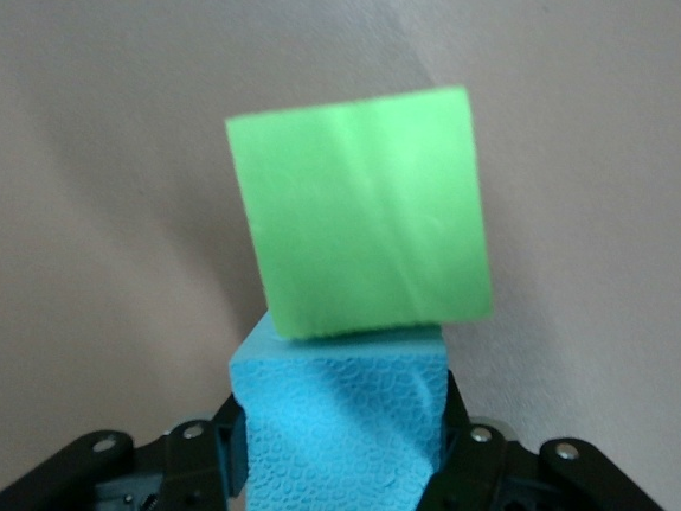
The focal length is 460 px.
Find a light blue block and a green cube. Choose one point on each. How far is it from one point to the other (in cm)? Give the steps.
Light blue block: at (345, 410), depth ≈ 12.3 cm
Green cube: at (360, 193), depth ≈ 11.6 cm
Gap in the image plane ≈ 5.8 cm
Depth gap = 12.3 - 11.6 = 0.7 cm
Straight-line distance = √(gap in the image plane² + depth gap²) = √(5.8² + 0.7²) = 5.8 cm
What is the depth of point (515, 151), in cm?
17.1
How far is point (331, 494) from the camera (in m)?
0.128
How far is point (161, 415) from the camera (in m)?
0.195
